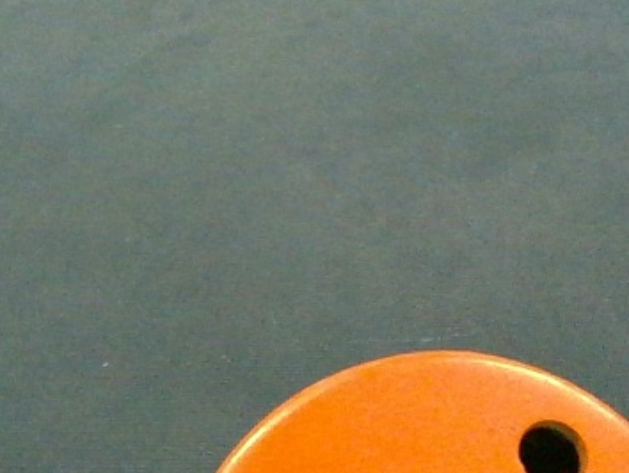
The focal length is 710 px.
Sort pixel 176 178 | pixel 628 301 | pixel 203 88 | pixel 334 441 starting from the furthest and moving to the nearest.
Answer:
1. pixel 203 88
2. pixel 176 178
3. pixel 628 301
4. pixel 334 441

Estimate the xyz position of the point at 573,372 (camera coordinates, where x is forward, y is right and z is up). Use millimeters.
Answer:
(327, 121, -64)

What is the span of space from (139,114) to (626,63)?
0.38 m

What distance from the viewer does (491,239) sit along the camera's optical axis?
15.98 inches

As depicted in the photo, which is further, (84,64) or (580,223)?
(84,64)

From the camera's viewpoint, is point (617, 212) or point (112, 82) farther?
point (112, 82)

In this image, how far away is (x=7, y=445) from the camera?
341mm

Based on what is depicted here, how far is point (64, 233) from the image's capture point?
1.546ft

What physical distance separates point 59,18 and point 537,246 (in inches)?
23.06

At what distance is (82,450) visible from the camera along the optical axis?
332 millimetres

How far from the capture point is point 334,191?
464 millimetres

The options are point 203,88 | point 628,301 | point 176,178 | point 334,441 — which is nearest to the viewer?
point 334,441

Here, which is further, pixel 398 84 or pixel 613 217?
pixel 398 84

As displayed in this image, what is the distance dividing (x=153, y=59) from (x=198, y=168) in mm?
197

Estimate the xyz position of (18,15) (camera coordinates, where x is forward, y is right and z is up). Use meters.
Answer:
(0.792, -0.318, 0.237)

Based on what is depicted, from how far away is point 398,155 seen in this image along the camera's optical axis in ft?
1.59

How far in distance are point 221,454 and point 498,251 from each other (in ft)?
0.62

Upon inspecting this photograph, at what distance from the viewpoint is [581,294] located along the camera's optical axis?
0.36 metres

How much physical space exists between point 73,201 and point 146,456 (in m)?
0.23

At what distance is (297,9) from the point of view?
700 mm

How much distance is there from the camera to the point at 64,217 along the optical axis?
1.595ft

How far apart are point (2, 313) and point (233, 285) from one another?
0.454 feet

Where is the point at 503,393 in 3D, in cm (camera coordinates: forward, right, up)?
(6.8, 1.8, -1.5)
